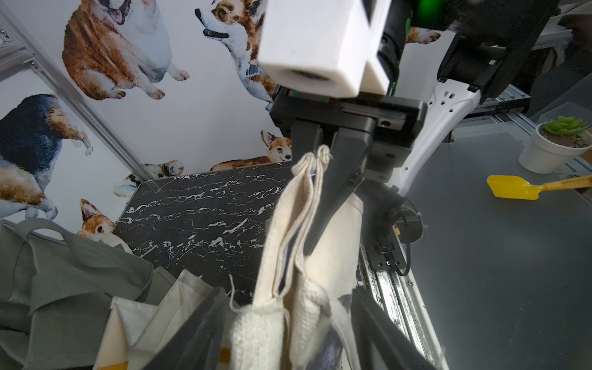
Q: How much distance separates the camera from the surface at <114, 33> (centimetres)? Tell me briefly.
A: I'd say 48.3 centimetres.
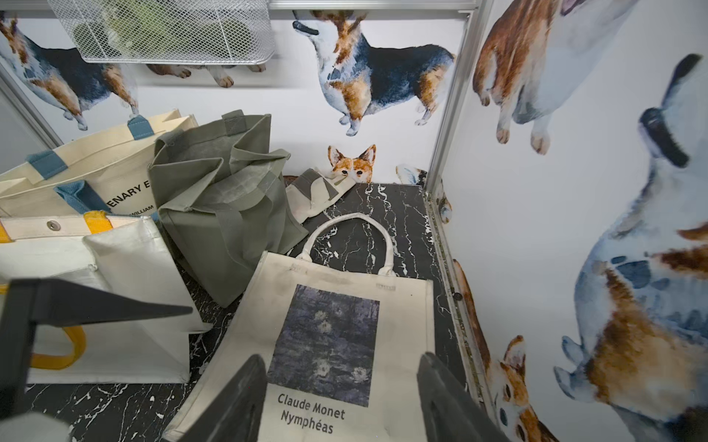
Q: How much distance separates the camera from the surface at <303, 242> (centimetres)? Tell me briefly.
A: I'd say 60.1 centimetres.
